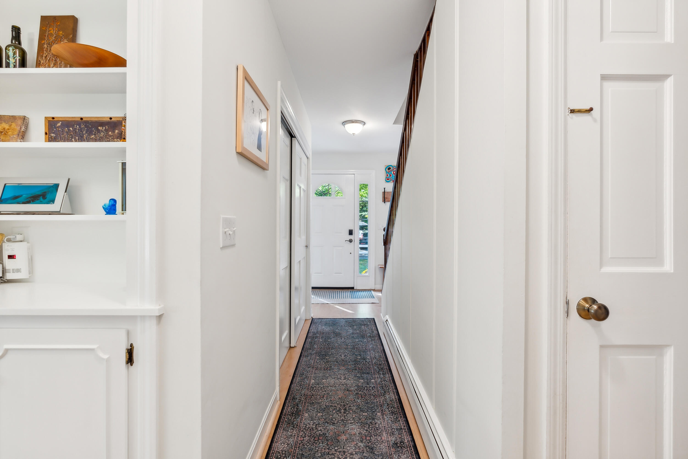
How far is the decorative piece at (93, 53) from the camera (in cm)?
127.5
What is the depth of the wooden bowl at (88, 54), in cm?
127.5
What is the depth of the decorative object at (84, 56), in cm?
127.5
